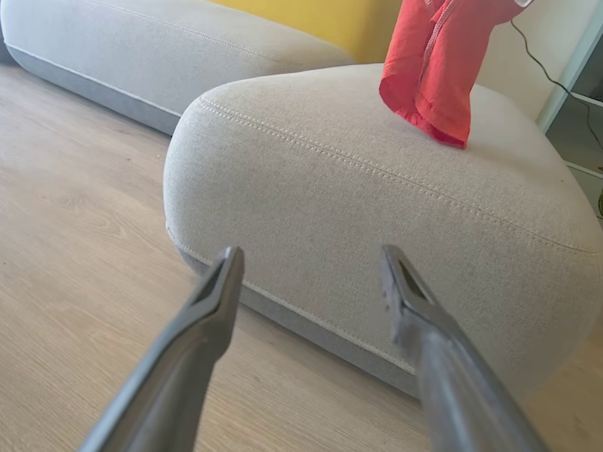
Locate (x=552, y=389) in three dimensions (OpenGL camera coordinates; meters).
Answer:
(0.435, -0.286, -0.571)

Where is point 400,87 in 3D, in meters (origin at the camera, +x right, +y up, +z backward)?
(0.118, 0.168, -0.402)

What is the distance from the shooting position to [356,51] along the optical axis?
1.153 metres

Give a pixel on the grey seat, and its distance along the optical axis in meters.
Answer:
(367,202), 0.366 meters

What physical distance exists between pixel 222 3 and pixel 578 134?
1.500m

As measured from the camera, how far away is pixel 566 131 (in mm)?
1301

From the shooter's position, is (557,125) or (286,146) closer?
(286,146)

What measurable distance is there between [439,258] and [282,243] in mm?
183

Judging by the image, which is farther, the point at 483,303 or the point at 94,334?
the point at 94,334

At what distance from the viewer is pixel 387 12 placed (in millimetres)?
1110

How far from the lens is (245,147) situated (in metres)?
0.408

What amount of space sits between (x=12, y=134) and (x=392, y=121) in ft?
3.194

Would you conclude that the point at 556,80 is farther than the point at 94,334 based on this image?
Yes

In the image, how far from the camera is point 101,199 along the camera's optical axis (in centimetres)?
75.3

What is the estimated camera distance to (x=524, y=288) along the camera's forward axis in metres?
0.324

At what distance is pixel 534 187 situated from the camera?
352 mm

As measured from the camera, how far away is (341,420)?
46.8cm

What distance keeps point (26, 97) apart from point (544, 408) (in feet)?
5.010
